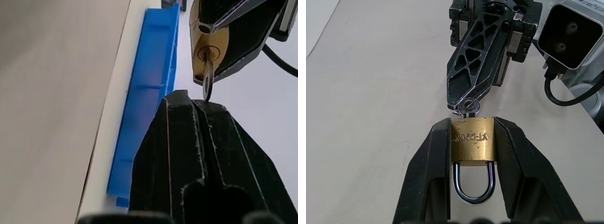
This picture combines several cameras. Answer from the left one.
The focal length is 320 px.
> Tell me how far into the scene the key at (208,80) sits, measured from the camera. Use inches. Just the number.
4.1
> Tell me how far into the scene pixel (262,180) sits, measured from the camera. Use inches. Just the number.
2.4
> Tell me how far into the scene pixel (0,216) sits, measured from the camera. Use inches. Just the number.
7.0
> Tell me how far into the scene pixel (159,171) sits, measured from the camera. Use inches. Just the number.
2.5
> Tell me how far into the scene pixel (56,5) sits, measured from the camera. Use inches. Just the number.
8.1
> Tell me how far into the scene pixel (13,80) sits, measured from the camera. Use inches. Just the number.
6.7
